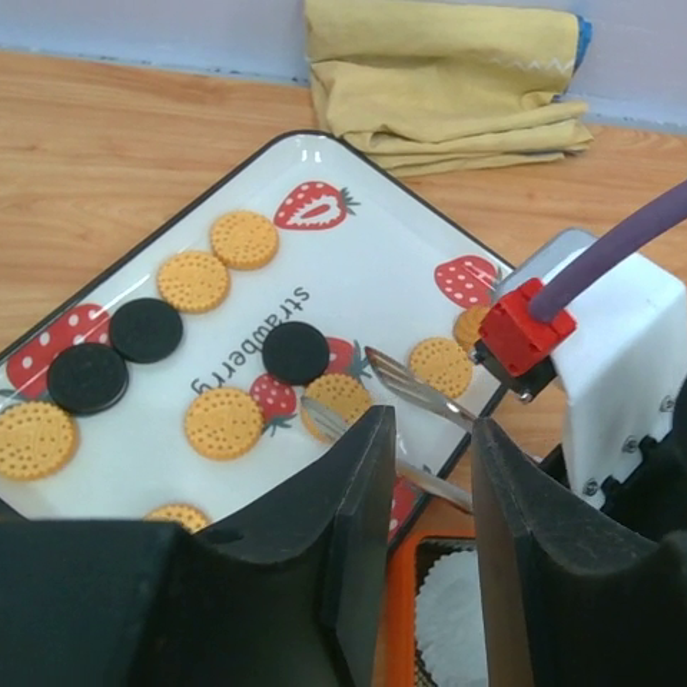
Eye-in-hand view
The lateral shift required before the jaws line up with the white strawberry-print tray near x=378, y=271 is 4.7 cm left.
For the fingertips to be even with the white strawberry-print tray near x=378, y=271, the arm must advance 27.2 cm.
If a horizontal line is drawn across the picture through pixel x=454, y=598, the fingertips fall above it.
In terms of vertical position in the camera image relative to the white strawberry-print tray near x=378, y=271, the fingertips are further down.
